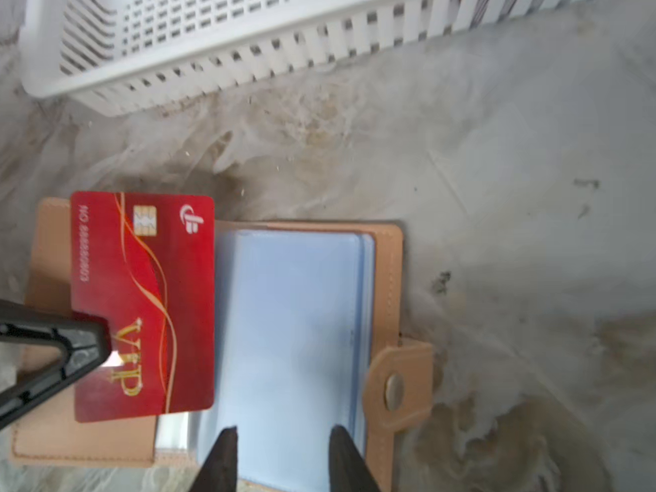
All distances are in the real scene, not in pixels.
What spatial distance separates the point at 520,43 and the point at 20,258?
27.9 cm

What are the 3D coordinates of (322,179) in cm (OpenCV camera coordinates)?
(-0.3, -2.8, 15.2)

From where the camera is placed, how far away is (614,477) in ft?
0.382

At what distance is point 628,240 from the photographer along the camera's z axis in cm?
12.7

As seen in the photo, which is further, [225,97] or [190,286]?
[225,97]

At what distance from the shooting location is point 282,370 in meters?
0.133

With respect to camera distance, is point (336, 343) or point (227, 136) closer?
point (336, 343)

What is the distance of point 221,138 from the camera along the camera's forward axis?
167mm

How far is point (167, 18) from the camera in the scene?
0.183 m

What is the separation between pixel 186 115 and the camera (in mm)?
174

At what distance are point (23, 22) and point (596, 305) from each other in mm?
364

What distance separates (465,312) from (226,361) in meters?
0.097

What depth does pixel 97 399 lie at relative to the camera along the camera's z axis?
0.384ft

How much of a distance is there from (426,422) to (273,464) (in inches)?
2.41

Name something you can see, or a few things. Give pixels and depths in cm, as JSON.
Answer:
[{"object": "pale blue sleeves", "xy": [288, 320], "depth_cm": 13.6}, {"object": "card holder", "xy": [71, 440], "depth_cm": 12.9}]

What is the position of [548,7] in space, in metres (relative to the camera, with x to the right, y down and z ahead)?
(0.083, -0.085, 0.144)

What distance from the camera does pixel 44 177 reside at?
0.622 ft
